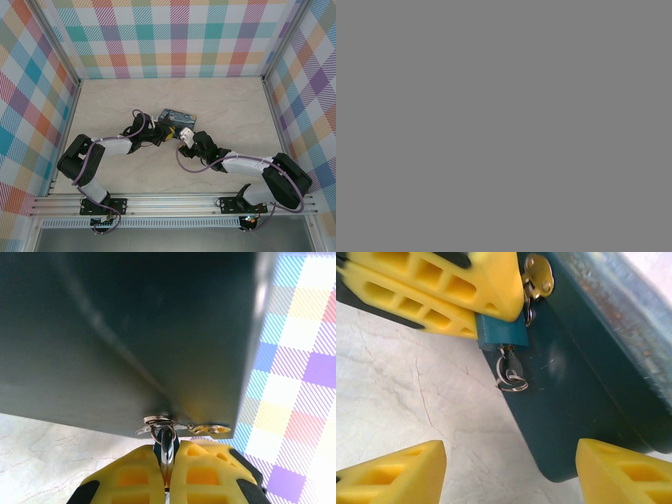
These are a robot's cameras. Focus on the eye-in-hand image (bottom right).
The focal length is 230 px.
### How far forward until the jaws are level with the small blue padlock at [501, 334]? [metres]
about 0.026 metres

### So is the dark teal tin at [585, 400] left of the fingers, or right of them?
right

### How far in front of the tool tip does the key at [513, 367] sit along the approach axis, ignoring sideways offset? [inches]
about 0.9 inches

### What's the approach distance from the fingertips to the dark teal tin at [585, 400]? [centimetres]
about 1.9 centimetres

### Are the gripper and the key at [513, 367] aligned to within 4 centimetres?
yes

